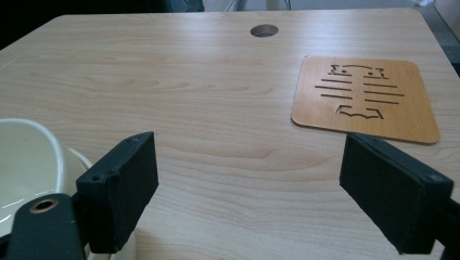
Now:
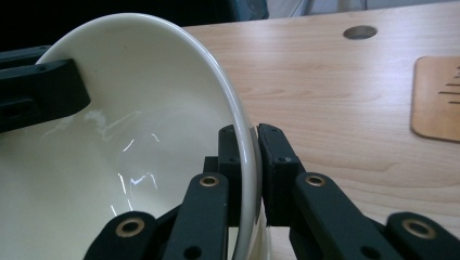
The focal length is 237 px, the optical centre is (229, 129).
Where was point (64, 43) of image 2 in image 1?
out of view
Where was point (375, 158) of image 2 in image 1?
[259, 146]
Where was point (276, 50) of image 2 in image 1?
[188, 44]
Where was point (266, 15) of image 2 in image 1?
[201, 9]
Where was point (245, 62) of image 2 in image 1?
[157, 55]
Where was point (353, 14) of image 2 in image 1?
[261, 13]
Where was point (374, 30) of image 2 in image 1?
[277, 30]
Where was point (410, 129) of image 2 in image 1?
[290, 119]
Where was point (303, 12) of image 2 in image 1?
[237, 8]
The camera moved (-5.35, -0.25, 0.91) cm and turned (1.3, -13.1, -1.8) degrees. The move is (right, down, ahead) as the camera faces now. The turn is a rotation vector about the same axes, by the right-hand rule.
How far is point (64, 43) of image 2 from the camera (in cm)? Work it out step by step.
Same point in image 1: out of view, so can't triangulate
Estimated depth ≈ 14.5 cm
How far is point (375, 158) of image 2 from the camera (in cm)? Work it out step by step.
Same point in image 1: (259, 146)
Lens distortion: small
Without the rotation = (259, 146) rotated by (-1.3, 13.1, 1.8) degrees = (316, 154)
Disparity in x = 316 − 375 = -59 px
Pixels from centre = 316 − 229 = 87 px
Depth = (focal length × move right − pixels from centre × move ahead) ÷ disparity = (237 × (-5.35) − 87 × 0.91) ÷ (-59) = (-1267.95 − 79.17) ÷ (-59) = -1347.12 ÷ (-59) = 22.8 cm
